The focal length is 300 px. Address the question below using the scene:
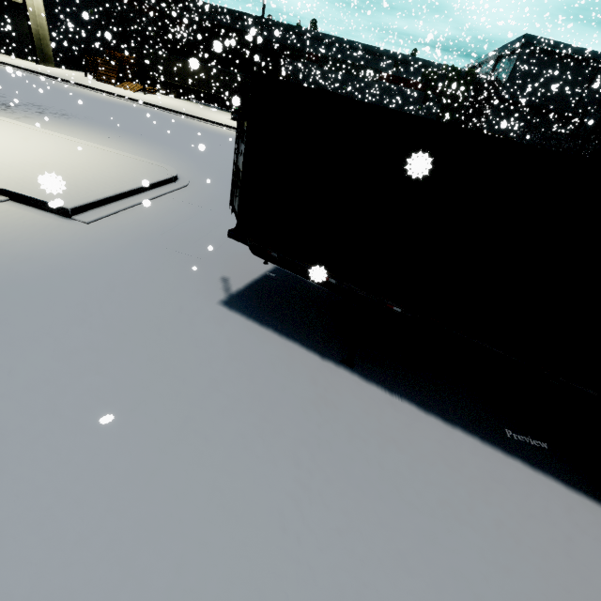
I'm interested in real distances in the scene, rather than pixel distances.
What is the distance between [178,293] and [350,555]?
185 inches

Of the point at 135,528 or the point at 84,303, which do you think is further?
the point at 84,303

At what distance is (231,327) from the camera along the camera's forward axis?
5215mm

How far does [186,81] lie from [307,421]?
43106mm

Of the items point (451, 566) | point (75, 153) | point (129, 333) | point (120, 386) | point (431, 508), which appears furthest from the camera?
point (75, 153)

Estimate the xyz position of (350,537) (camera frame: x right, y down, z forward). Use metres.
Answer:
(0.51, 2.41, 3.06)

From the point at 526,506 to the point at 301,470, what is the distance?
113 inches

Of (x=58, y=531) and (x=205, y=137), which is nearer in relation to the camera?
(x=58, y=531)

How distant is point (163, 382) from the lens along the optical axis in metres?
4.03

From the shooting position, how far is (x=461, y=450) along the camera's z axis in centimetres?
420

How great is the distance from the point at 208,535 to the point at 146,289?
13.5 ft

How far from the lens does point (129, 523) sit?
9.05 ft

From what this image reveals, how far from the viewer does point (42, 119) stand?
13.9m

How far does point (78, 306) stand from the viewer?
4824mm

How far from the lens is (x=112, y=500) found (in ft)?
9.43

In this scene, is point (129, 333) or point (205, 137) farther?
point (205, 137)

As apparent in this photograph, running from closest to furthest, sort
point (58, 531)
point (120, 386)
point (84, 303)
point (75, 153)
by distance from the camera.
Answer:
point (58, 531)
point (120, 386)
point (84, 303)
point (75, 153)

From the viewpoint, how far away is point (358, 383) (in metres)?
4.79

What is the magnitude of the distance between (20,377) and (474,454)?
5.98 meters

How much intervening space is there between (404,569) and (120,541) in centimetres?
266

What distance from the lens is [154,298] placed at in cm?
540

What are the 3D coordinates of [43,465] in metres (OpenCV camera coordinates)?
(-2.54, 1.63, 2.97)

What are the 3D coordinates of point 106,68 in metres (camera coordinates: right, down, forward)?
(-19.64, -23.54, 30.44)
